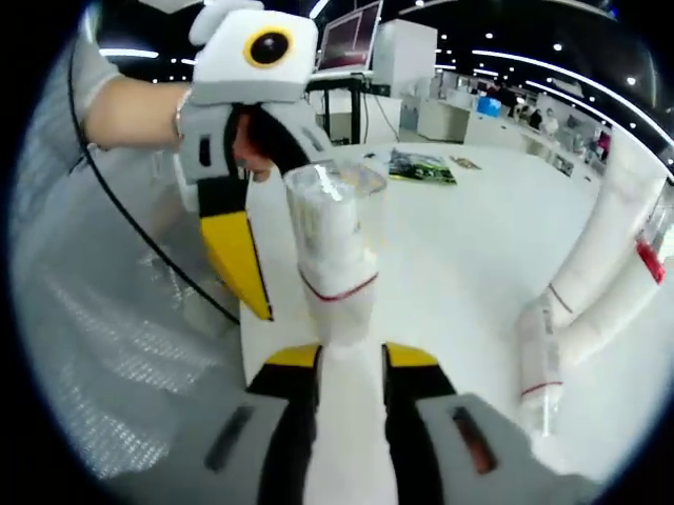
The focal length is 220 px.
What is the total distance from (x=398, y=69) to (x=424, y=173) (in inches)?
168.82

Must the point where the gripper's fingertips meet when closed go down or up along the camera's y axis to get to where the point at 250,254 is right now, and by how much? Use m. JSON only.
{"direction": "up", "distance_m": 0.052}

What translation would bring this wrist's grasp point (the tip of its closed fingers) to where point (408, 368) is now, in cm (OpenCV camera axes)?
(1.6, 0.2, -3.9)

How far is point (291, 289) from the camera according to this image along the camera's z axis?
0.592 feet

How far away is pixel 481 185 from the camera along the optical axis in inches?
13.64

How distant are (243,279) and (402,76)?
4.626m

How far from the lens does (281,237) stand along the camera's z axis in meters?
0.232

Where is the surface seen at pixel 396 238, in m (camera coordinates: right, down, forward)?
(0.050, -0.009, 0.231)

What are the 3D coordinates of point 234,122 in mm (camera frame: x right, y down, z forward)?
(-70, -75, 105)

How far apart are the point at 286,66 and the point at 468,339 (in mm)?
226

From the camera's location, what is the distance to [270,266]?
7.87 inches

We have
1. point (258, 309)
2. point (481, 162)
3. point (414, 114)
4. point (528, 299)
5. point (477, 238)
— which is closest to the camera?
point (258, 309)

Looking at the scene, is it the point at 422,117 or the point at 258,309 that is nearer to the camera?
the point at 258,309

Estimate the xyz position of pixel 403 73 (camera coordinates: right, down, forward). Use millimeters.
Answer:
(1040, -3316, 3142)

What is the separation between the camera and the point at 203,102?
0.087m

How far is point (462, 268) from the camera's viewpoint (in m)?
0.198

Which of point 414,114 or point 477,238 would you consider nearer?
point 477,238

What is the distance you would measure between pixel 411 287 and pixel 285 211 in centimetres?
17.7

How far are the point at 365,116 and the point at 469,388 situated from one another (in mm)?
2001

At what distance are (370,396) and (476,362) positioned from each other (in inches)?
3.28

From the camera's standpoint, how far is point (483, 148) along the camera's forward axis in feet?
1.885

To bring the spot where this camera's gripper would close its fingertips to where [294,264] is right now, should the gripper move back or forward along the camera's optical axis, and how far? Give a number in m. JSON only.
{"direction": "forward", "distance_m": 0.075}

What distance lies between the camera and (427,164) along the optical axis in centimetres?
39.4

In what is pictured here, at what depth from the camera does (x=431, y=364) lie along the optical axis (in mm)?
89

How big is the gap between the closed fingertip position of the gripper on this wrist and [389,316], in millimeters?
40

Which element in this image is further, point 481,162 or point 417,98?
point 417,98

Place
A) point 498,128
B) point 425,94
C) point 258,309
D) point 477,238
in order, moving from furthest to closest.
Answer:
point 425,94 → point 498,128 → point 477,238 → point 258,309
